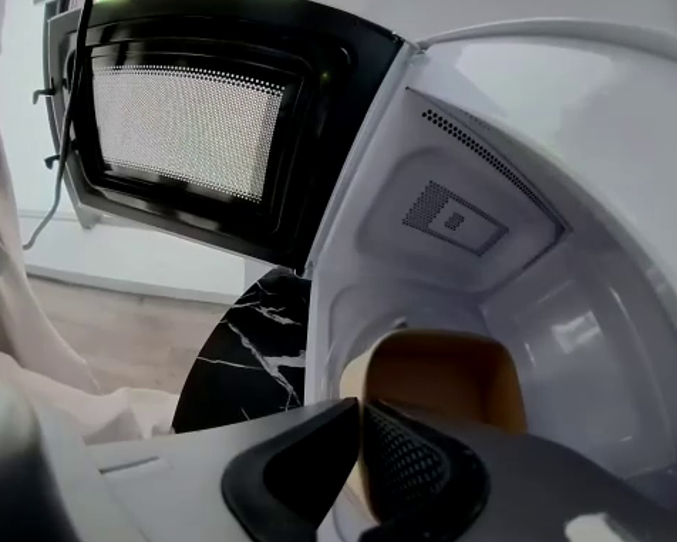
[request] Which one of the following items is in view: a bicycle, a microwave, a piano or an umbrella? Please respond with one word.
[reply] Microwave
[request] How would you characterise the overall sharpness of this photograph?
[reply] Somewhat soft, with limited fine detail
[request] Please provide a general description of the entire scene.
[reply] A gripper with dark fingers is positioned before an open microwave that has a pale interior and a black door. A brown, open-topped container is located at the microwave opening. A black surface with white veining, pale fabric and a light floor are visible to the left.
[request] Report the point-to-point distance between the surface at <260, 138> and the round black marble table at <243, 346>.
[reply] ~18.6 cm.
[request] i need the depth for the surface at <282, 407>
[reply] ~17.0 cm.
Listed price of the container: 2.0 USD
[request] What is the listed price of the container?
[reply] The listed price of the container is 2.0 USD.
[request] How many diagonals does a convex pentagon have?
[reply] Five diagonals
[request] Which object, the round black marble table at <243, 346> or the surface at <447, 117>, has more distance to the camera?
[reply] The round black marble table at <243, 346>.
